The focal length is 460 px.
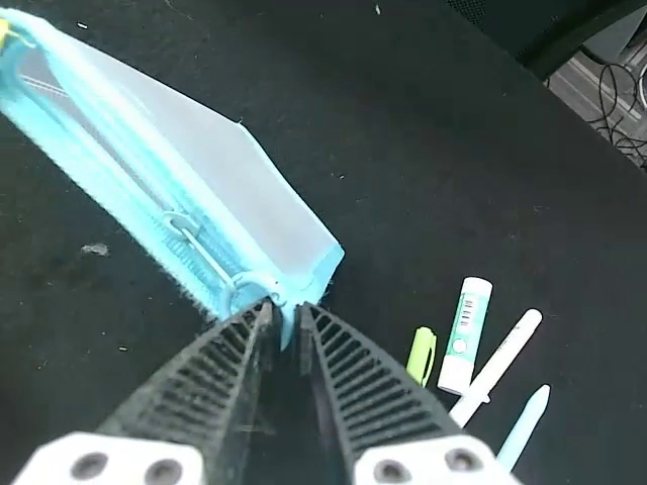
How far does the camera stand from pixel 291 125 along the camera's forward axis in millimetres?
355

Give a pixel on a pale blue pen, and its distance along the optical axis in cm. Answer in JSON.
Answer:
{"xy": [525, 429], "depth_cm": 31.2}

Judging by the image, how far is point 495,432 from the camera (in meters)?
0.31

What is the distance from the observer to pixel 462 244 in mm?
348

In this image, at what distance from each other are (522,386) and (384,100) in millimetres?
239

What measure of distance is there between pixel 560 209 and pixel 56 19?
0.42m

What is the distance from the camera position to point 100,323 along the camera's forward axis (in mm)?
296

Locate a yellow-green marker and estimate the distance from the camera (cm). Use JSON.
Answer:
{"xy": [422, 356], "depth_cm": 31.5}

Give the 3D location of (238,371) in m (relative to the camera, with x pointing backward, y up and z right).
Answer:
(-0.099, -0.029, -0.017)

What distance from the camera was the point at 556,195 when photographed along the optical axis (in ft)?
1.21

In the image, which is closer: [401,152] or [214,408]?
[214,408]

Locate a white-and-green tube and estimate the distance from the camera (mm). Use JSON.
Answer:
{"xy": [465, 334], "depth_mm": 319}

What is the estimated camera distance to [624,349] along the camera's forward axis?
0.34m

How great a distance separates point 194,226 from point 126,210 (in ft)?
0.07

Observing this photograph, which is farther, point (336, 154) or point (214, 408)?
point (336, 154)

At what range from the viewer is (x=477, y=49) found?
39.9 cm

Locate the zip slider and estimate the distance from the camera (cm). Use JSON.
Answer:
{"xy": [248, 288], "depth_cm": 14.9}

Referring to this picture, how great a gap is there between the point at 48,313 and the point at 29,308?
0.01 meters

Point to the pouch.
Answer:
(203, 193)

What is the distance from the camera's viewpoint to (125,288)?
304 mm

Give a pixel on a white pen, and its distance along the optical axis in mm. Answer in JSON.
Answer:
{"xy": [500, 367], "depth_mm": 320}

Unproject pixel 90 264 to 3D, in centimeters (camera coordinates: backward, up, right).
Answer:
(-30.5, -1.8, -15.1)
